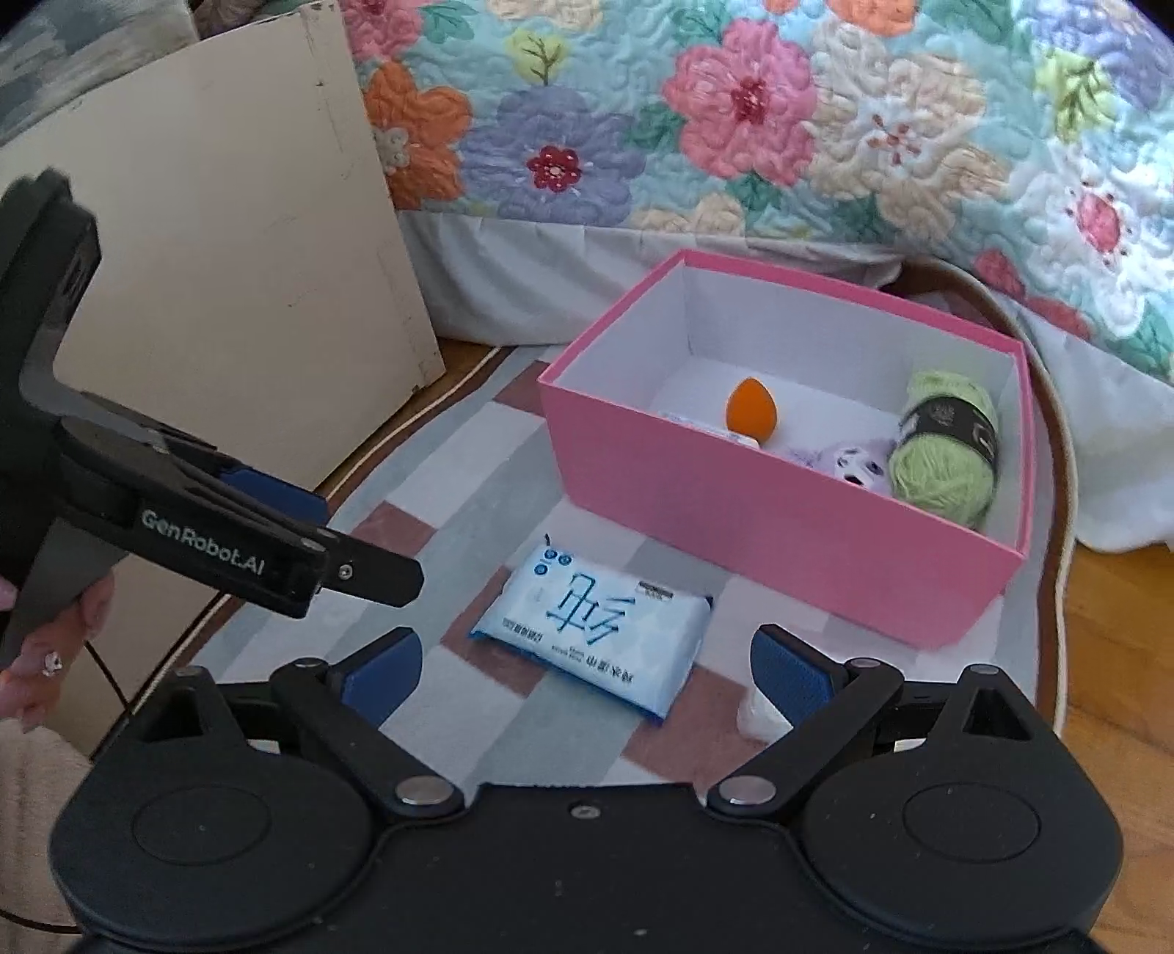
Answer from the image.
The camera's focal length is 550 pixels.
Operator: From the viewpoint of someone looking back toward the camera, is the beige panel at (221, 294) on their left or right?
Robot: right
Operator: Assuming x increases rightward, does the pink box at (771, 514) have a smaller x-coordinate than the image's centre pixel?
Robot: no
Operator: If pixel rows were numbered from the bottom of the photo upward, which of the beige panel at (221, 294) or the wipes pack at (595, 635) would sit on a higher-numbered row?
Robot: the beige panel
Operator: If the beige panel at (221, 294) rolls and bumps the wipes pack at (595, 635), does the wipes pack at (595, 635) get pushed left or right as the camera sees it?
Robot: right
